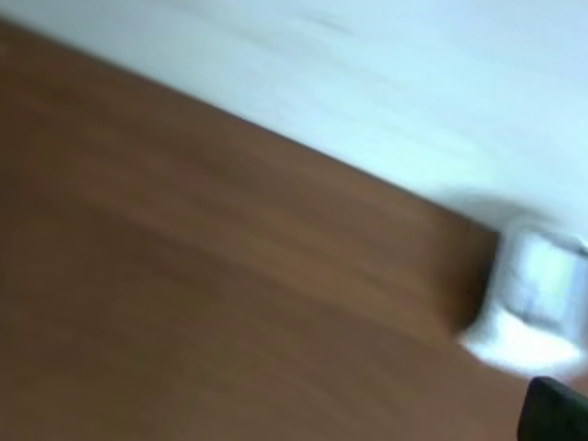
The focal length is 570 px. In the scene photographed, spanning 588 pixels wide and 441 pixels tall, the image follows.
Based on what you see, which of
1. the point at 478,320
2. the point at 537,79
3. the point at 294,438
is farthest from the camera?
the point at 478,320

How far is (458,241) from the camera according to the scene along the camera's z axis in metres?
0.627

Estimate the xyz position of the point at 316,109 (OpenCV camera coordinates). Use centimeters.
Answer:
(2.1, -10.9, 56.4)

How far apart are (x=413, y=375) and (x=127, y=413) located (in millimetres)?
268

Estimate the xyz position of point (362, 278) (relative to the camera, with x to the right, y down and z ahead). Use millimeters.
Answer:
(67, 58, 579)

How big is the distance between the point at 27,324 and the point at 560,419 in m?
0.475

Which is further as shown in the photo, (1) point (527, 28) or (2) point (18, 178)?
(2) point (18, 178)

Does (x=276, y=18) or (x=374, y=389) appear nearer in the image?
(x=276, y=18)

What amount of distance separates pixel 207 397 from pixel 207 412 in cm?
1.2

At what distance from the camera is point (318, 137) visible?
603mm

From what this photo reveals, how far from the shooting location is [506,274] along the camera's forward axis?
1.767 ft

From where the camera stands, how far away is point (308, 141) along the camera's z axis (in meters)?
0.615

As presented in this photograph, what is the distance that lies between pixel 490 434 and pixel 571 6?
0.383m

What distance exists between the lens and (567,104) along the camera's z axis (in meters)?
0.468

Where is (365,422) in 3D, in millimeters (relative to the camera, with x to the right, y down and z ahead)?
(64, 183, 527)

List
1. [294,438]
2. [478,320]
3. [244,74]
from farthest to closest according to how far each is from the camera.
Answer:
[478,320] → [244,74] → [294,438]

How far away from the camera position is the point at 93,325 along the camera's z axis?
49.0cm

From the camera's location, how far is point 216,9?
19.14 inches

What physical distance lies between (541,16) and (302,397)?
361 mm

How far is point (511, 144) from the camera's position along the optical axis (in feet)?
1.729

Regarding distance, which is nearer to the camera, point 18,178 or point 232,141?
point 18,178

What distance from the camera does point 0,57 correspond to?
1.831 feet

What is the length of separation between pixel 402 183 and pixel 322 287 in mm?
152
